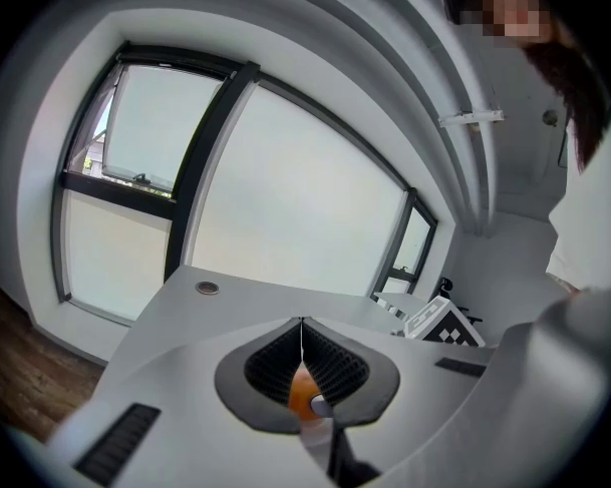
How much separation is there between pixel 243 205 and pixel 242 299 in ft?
1.74

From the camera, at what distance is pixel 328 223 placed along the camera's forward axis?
993mm

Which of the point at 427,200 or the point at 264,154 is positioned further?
the point at 427,200

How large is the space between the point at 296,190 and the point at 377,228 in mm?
794

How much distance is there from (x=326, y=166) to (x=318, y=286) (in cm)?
82.4

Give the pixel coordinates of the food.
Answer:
(303, 395)

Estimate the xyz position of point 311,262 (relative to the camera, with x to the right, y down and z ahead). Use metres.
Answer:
(0.041, 0.122, 1.011)

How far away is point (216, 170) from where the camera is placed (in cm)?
64.0

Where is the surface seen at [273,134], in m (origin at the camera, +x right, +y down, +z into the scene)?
(-0.170, -0.593, 0.703)

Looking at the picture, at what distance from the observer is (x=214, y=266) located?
0.75 m

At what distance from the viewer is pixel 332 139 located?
85.2 cm

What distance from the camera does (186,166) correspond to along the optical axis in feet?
1.71

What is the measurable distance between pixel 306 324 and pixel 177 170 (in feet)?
3.14

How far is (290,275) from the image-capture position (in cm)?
96.7

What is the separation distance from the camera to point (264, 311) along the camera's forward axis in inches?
14.21

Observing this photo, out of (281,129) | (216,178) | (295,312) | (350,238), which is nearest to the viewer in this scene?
(295,312)

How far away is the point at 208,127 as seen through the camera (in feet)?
1.65

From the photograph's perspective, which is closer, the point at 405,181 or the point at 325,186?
the point at 325,186
